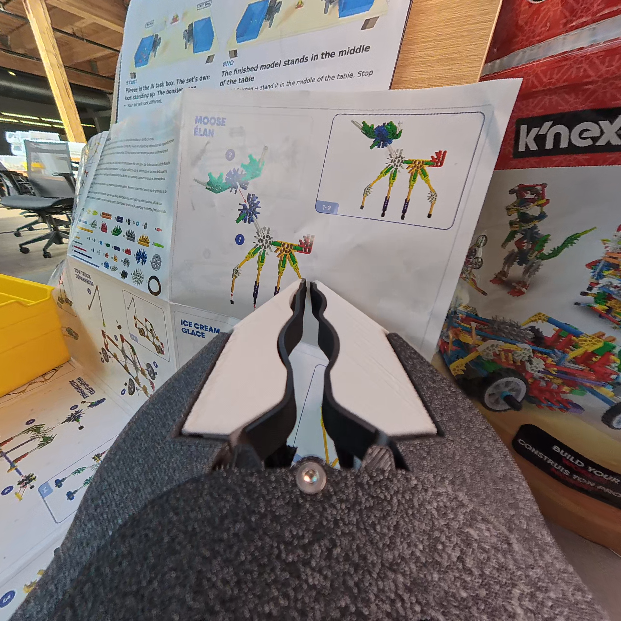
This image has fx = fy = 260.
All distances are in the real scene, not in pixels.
> What distance is there between point x=430, y=47 and point x=581, y=463?
10.7 inches
> Point x=211, y=345 — depth?
3.6 inches
> What's the depth to point x=430, y=47?
5.6 inches
